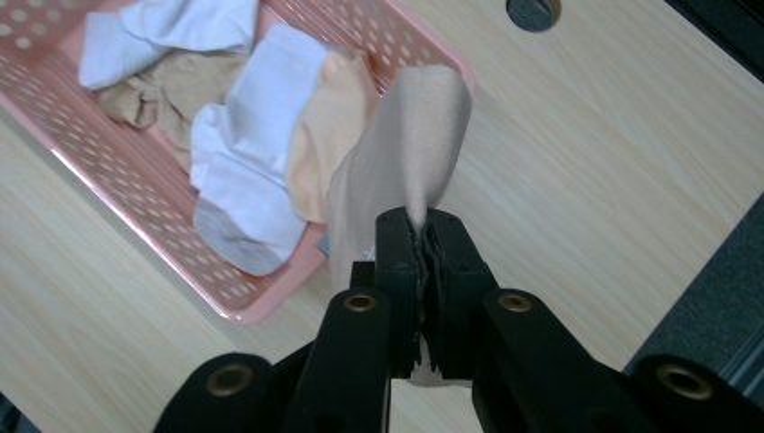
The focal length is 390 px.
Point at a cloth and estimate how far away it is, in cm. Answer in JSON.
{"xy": [337, 112], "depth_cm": 27.8}
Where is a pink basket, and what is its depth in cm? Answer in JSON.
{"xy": [119, 157], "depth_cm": 29.1}
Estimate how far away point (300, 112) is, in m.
0.305
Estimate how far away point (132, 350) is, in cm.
29.8
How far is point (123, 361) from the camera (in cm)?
29.7
